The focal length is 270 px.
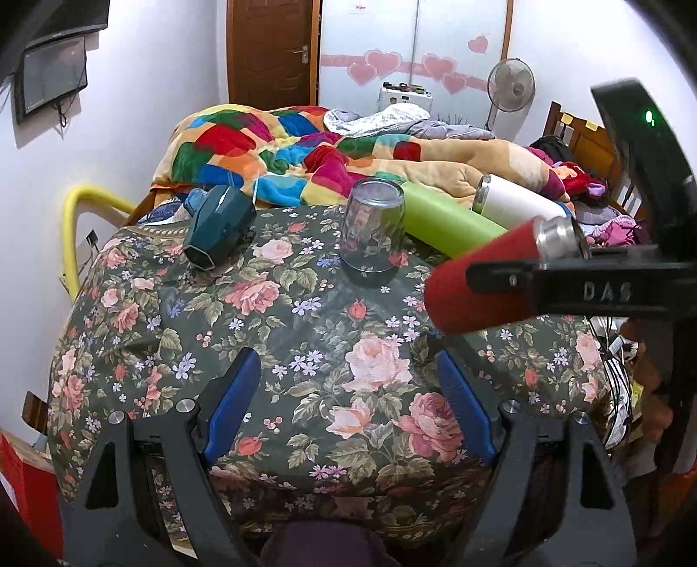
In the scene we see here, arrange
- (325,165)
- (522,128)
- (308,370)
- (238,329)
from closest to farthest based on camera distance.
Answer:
1. (308,370)
2. (238,329)
3. (325,165)
4. (522,128)

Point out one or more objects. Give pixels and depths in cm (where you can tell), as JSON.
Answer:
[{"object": "red cup", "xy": [451, 296], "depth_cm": 16.2}, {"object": "floral tablecloth", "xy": [305, 331], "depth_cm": 24.5}, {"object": "upside-down clear glass", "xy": [371, 226]}, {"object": "colourful blanket", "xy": [305, 148], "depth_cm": 75.0}]

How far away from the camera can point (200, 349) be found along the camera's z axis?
0.734 feet

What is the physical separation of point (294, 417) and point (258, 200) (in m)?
0.51

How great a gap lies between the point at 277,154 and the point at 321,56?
1.50 m

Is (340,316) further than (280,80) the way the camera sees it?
No

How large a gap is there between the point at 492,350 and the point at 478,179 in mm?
554

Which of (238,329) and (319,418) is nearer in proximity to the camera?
(319,418)

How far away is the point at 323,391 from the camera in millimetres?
208

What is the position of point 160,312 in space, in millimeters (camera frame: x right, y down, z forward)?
(-243, 41, 280)

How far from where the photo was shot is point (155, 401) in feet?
0.60

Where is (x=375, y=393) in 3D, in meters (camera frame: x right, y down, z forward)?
(0.021, 0.093, 0.207)

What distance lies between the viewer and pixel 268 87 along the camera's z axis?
2.07m

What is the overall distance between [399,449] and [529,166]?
2.595 ft

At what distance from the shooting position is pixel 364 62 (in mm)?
1535

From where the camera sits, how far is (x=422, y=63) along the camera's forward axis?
59.63 inches

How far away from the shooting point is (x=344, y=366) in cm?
22.3

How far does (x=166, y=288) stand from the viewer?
0.29 metres
